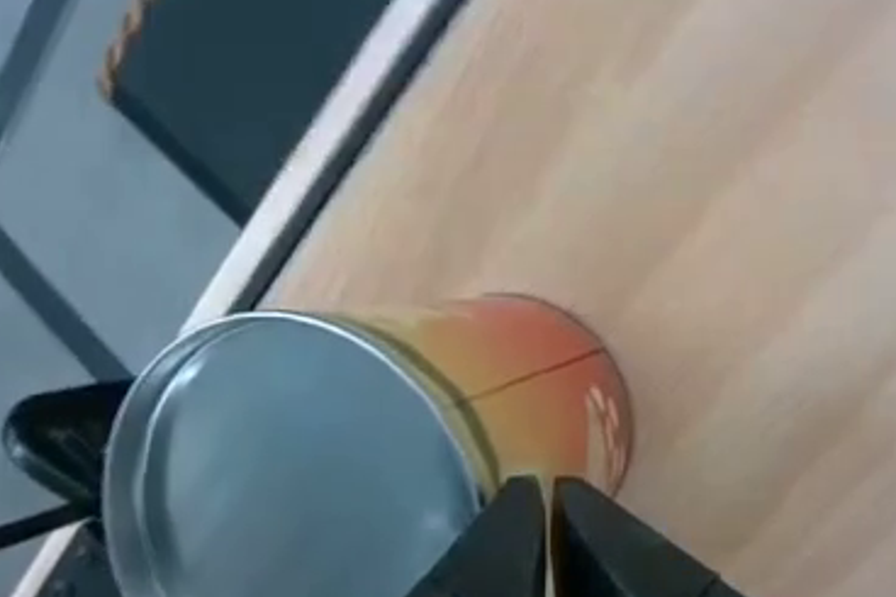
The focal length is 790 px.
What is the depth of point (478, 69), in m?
0.201
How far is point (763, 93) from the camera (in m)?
0.176
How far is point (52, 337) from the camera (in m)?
1.405
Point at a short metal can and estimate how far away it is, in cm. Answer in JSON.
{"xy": [325, 434], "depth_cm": 12.8}
